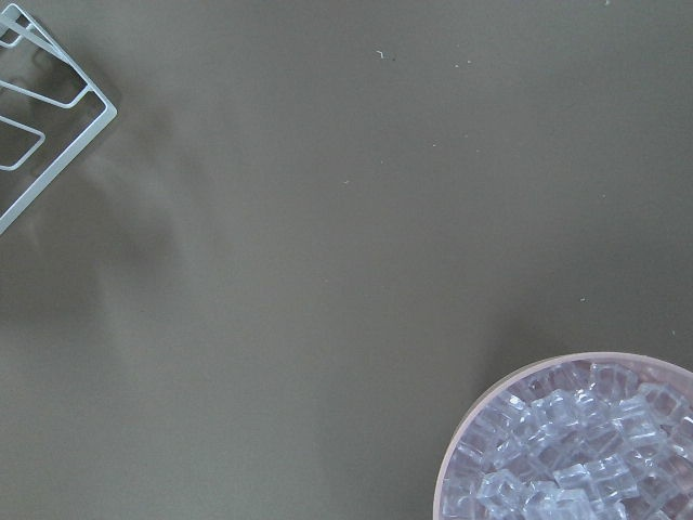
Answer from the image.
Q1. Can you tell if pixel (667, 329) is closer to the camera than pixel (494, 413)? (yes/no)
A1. No

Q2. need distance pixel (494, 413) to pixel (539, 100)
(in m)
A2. 0.237

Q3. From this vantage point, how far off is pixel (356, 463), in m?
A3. 0.396

